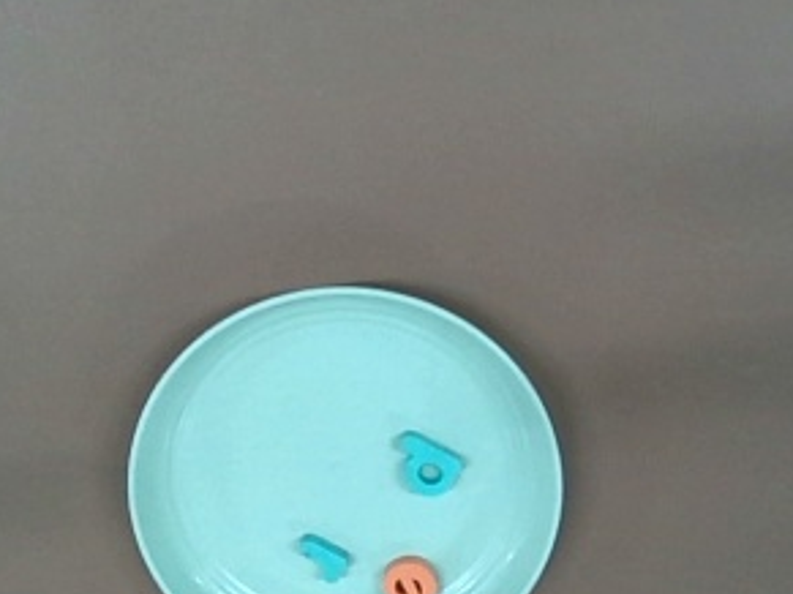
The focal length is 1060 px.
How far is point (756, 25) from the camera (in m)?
0.441
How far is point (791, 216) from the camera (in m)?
0.466
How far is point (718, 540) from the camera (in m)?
0.515
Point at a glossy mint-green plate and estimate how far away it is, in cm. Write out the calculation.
Location: (273, 423)
Endpoints: (129, 485), (560, 485)
Apparent size = 560 - 129 = 431 px
Real size ≈ 19.7 cm
Distance from the camera = focal length × real size / apparent size = 1060 × 19.7 / 431 = 48.5 cm
